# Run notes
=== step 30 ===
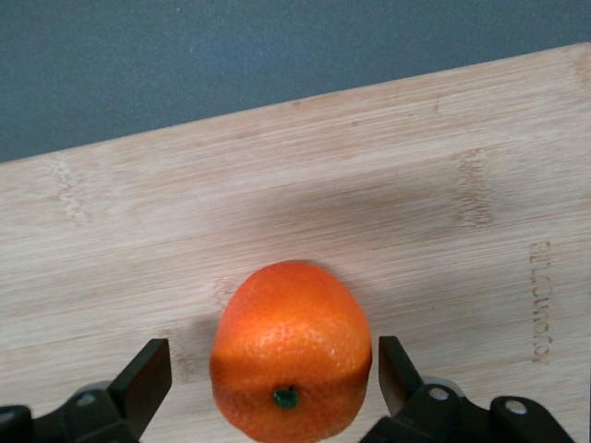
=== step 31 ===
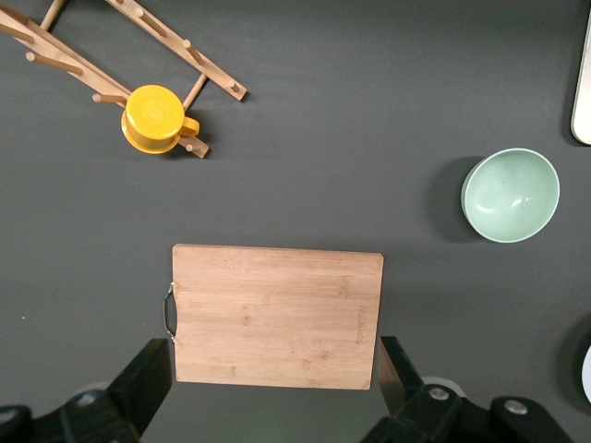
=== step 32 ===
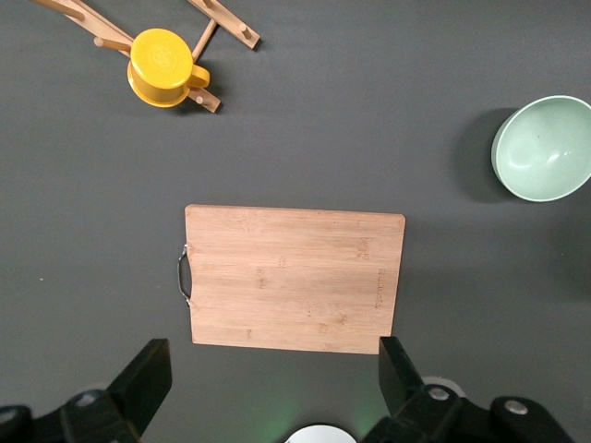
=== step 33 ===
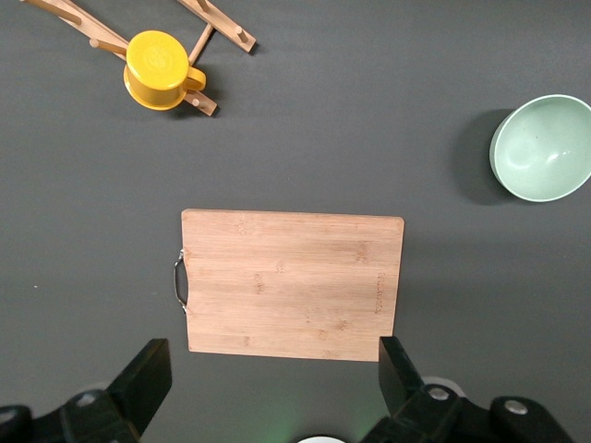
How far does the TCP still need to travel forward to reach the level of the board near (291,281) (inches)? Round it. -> 15 inches
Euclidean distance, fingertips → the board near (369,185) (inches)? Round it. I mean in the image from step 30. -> 4 inches
